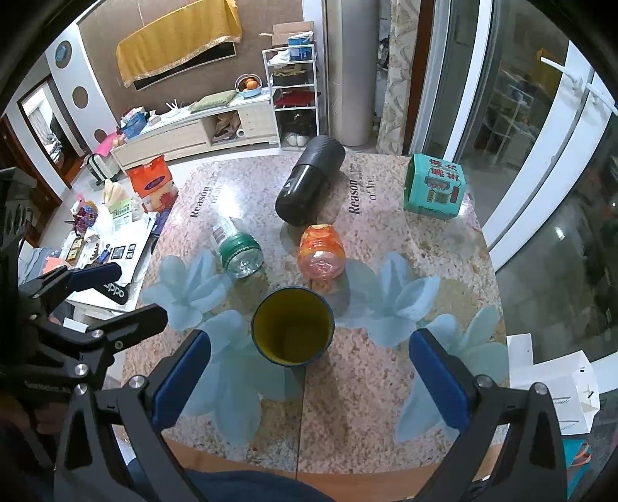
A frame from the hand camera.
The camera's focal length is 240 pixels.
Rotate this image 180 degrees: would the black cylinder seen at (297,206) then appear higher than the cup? no
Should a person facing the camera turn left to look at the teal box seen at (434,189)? yes
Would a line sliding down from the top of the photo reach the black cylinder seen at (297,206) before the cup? yes
